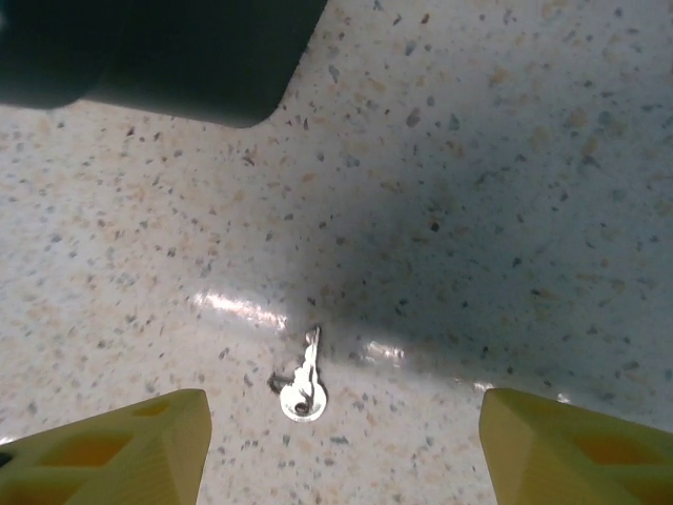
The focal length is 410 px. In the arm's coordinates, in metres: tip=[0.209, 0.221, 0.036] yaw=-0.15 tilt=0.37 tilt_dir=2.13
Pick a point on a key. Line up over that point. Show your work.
Key: pixel (304, 388)
Where the gripper would land: (366, 360)
Offset right in the image ≈ -0.020 m
Offset up in the image ≈ -0.011 m
Image right, in the arm's axes = (cos(yaw), sin(yaw)) = (cos(-0.15), sin(-0.15)) = (0.989, -0.149)
Image up, in the arm's axes = (-sin(yaw), cos(yaw)) = (0.149, 0.989)
Move = offset right × image right + offset up × image up = -0.020 × (0.989, -0.149) + (-0.011) × (0.149, 0.989) = (-0.021, -0.008) m
New position = tip + move = (0.209, 0.221) + (-0.021, -0.008) = (0.188, 0.213) m
Length of the move = √((-0.021)² + (-0.008)²) = 0.022 m
Lined up to begin with (within 0.02 m)? 0.022 ≥ 0.02, so no
